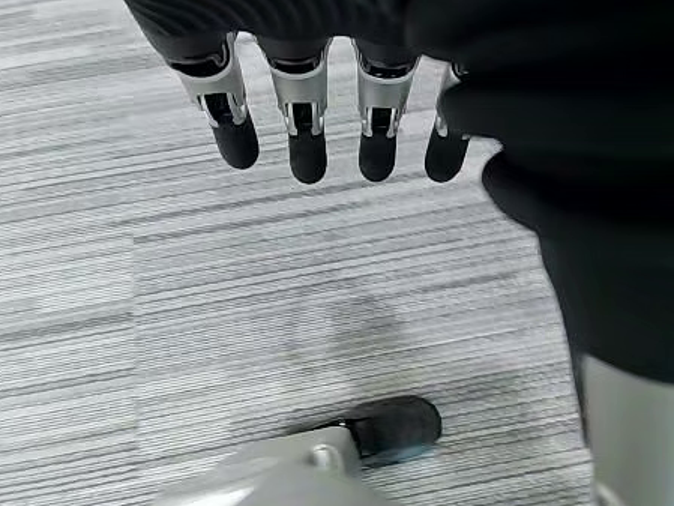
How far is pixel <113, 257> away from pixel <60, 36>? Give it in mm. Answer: 367
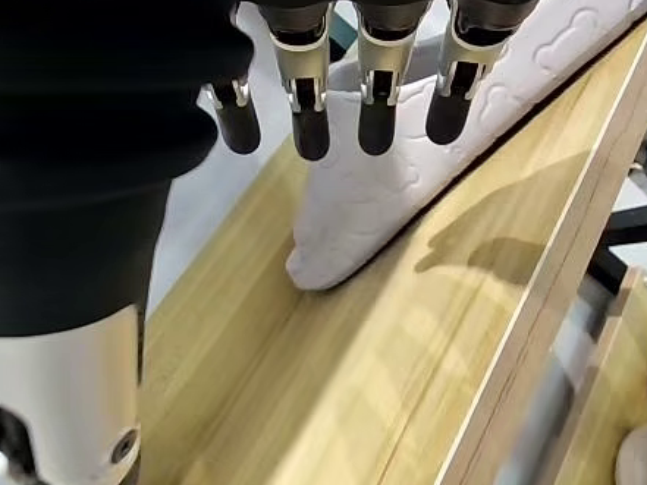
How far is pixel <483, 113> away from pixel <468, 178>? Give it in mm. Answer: 30
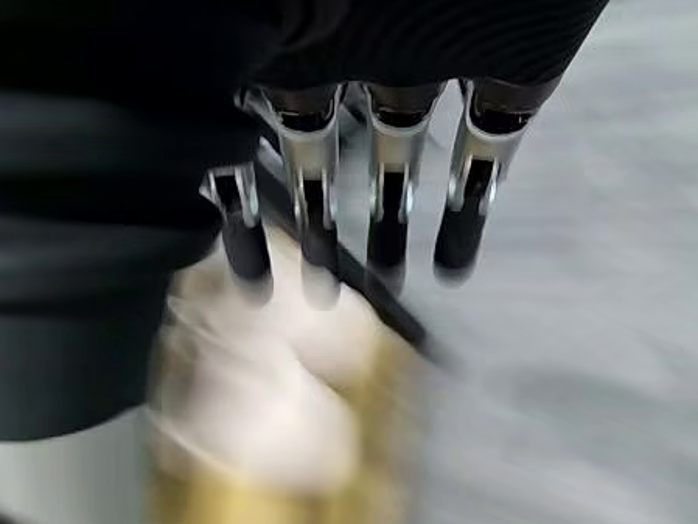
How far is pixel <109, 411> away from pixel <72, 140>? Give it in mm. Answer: 41
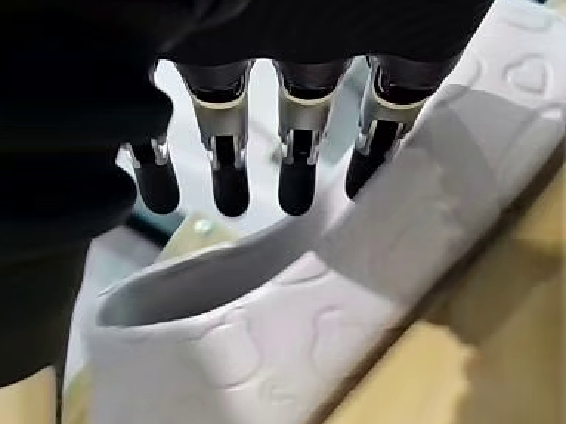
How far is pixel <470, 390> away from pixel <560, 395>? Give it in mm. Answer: 21
